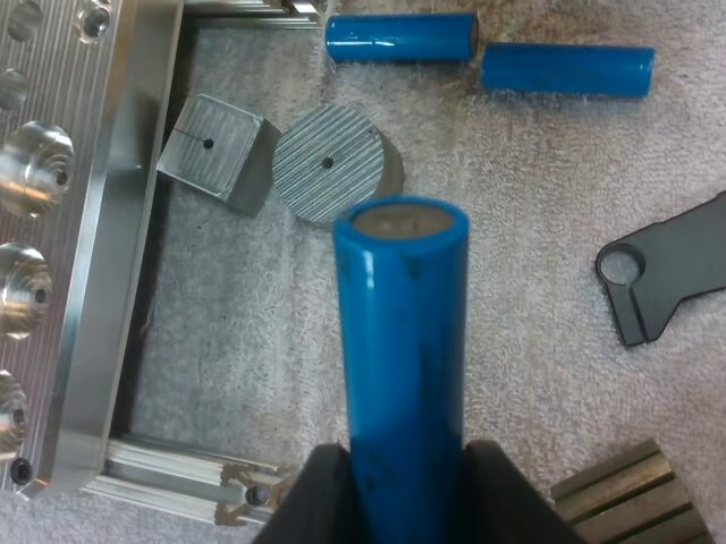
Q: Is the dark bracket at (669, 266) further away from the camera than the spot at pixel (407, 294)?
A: Yes.
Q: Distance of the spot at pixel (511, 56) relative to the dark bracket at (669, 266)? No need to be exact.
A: 103 mm.
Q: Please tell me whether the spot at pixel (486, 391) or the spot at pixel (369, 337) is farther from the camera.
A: The spot at pixel (486, 391).
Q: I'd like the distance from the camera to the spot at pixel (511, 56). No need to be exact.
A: 277 mm.
